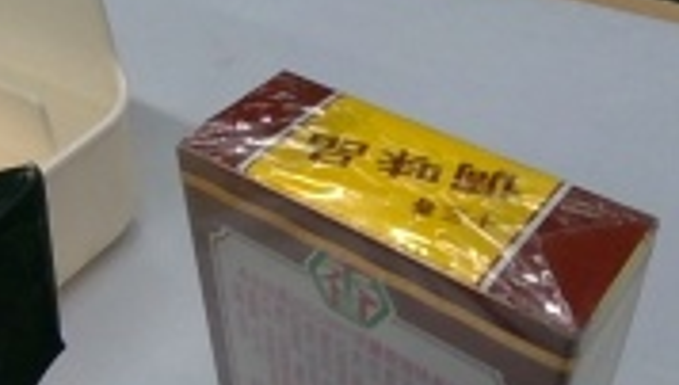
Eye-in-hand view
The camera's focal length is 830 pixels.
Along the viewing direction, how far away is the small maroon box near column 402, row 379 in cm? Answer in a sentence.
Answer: The camera is separated from the small maroon box near column 402, row 379 by 11.2 cm.
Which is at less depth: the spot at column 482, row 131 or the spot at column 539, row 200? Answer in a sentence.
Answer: Comparing how far the spot at column 482, row 131 and the spot at column 539, row 200 are from the camera, the nearer is the spot at column 539, row 200.
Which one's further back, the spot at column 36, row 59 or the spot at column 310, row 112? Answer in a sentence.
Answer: Looking at the spot at column 36, row 59 and the spot at column 310, row 112, the one further back is the spot at column 36, row 59.
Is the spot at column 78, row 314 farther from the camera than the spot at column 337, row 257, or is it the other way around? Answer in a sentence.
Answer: Between the spot at column 337, row 257 and the spot at column 78, row 314, the one that lies farther from the camera is the spot at column 78, row 314.
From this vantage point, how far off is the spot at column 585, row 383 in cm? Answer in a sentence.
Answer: The camera sees the spot at column 585, row 383 at a depth of 10.3 cm.
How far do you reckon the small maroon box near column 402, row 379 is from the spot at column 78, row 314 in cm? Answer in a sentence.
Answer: A string stretched from the small maroon box near column 402, row 379 to the spot at column 78, row 314 would measure 16.7 cm.
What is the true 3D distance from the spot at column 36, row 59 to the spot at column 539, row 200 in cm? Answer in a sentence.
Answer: The direct distance between the spot at column 36, row 59 and the spot at column 539, row 200 works out to 21.6 cm.
